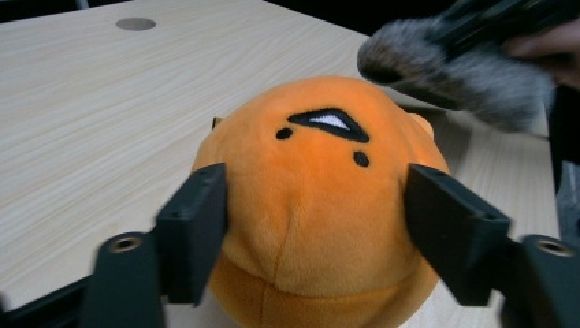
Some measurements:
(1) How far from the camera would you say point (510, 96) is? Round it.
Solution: approx. 22 cm
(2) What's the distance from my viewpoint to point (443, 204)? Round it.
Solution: approx. 8 cm
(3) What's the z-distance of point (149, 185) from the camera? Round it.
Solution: approx. 21 cm
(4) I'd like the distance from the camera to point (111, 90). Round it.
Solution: approx. 28 cm
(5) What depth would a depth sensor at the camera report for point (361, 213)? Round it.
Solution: approx. 9 cm
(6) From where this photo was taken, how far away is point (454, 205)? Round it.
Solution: approx. 7 cm
